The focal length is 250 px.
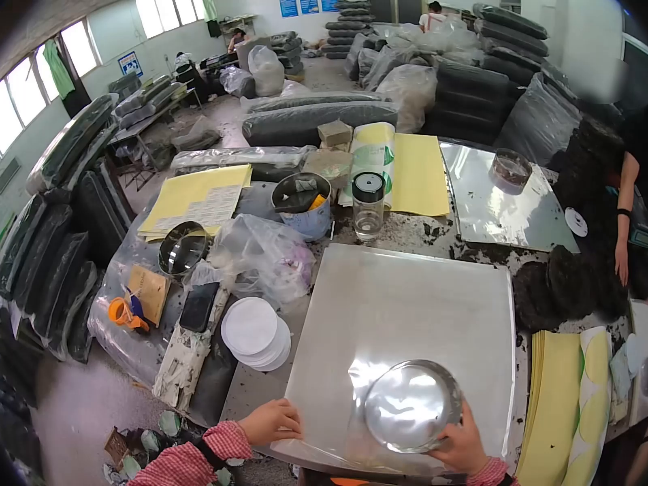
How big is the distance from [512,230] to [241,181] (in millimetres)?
915

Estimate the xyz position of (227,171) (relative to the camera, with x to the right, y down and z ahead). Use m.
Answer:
(-0.362, -0.271, 0.860)

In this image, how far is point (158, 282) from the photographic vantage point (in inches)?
23.70

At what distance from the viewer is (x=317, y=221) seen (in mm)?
625

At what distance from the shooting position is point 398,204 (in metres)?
0.73

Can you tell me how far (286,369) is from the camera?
0.49 m

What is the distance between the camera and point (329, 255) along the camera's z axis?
2.054 feet

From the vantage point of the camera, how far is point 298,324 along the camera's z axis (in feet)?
1.85

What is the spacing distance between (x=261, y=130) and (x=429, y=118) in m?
1.53

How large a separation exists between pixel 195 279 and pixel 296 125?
853mm

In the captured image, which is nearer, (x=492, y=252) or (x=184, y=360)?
(x=184, y=360)

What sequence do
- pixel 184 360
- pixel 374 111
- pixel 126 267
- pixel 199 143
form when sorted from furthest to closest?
pixel 199 143 → pixel 374 111 → pixel 126 267 → pixel 184 360

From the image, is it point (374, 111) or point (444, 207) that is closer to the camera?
point (444, 207)

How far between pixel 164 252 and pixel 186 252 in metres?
0.08

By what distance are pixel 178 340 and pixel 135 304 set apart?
0.717 ft

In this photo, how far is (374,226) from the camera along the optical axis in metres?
0.68

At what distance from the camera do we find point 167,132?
2.55 metres

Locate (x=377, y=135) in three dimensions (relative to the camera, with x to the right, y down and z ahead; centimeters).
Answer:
(21.4, -44.0, 93.6)

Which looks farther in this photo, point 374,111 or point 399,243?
point 374,111

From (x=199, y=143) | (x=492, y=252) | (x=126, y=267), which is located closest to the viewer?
(x=492, y=252)

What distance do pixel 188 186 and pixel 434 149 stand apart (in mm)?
957

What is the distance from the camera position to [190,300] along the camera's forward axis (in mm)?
532

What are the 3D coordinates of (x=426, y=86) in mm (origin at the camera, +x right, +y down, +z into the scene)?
(820, -1285, 1621)
